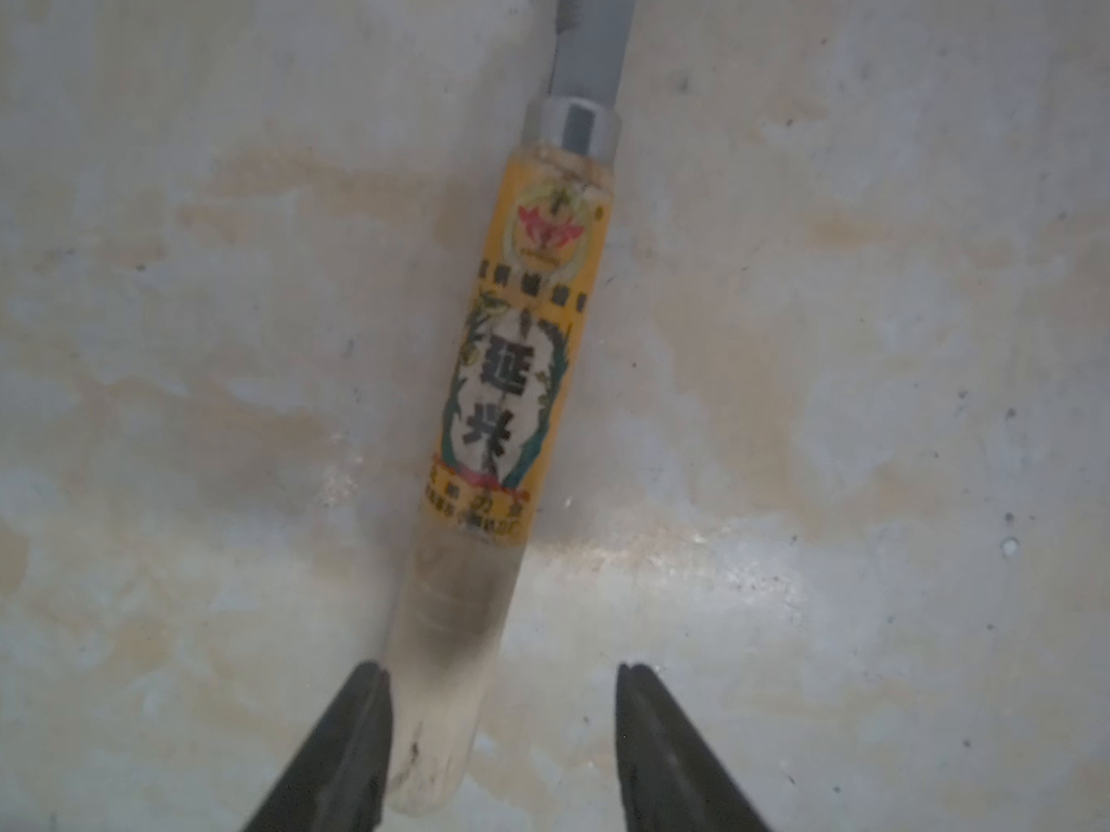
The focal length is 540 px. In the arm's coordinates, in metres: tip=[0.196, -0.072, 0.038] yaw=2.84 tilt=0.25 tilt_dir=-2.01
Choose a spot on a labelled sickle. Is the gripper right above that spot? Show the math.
Labelled sickle: at (518, 340)
Where the gripper would land: (485, 643)
Gap right in the image ≈ 0.006 m
Gap up in the image ≈ 0.055 m
Image right, in the arm's axes = (cos(yaw), sin(yaw)) = (cos(2.84), sin(2.84)) = (-0.955, 0.297)
Image up, in the arm's axes = (-sin(yaw), cos(yaw)) = (-0.297, -0.955)
Move = gap right * image right + gap up * image up = 0.006 * (-0.955, 0.297) + 0.055 * (-0.297, -0.955) = (-0.022, -0.051) m
New position = tip + move = (0.196, -0.072) + (-0.022, -0.051) = (0.174, -0.123) m
Length of the move = sqrt((-0.022)^2 + (-0.051)^2) = 0.056 m
Lined up (within 0.02 m)? 0.056 >= 0.02, so no
